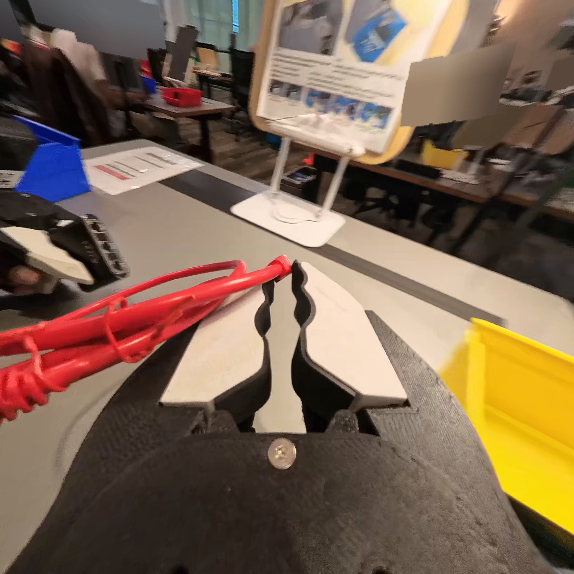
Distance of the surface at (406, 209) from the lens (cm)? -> 204.2 cm from the camera.
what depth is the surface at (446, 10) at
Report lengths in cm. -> The camera is 32.7 cm from the surface at (446, 10).
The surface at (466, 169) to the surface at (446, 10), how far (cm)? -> approx 162.6 cm
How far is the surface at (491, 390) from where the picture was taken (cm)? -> That's 28.0 cm.
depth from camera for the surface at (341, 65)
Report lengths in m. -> Depth: 0.409 m.
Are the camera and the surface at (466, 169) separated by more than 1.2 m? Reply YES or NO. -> YES
